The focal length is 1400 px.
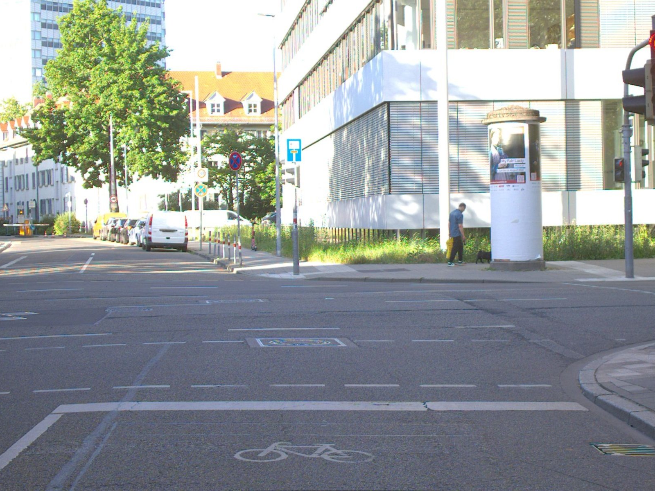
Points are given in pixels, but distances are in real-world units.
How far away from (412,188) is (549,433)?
37.0 metres

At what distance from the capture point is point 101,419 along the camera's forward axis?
426 inches

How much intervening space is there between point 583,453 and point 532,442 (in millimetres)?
554

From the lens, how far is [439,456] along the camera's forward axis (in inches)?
364

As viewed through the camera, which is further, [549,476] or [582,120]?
[582,120]

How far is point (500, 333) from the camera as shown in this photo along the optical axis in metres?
17.9

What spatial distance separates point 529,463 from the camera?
8988 mm

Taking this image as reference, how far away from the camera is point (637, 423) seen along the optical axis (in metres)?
10.8

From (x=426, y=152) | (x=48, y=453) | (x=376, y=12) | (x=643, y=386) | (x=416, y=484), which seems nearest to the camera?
(x=416, y=484)

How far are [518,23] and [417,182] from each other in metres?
6.41

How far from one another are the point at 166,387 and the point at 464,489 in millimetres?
5016

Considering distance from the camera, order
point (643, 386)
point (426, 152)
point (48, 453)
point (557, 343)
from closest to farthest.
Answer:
point (48, 453) → point (643, 386) → point (557, 343) → point (426, 152)

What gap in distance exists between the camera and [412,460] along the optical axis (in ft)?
29.7

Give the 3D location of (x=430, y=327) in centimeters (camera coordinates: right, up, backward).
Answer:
(138, -111, -1888)

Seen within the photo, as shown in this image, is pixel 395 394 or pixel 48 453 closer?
pixel 48 453

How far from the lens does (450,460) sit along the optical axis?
9081 mm

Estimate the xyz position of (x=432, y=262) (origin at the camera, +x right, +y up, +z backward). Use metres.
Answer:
(2.99, -0.48, -39.91)

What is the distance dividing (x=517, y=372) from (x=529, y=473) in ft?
17.5

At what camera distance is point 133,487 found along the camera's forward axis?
317 inches

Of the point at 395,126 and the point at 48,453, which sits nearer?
the point at 48,453

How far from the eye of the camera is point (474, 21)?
171ft

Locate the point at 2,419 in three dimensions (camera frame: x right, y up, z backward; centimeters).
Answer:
(-254, -135, -1097)

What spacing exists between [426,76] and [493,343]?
3084 cm
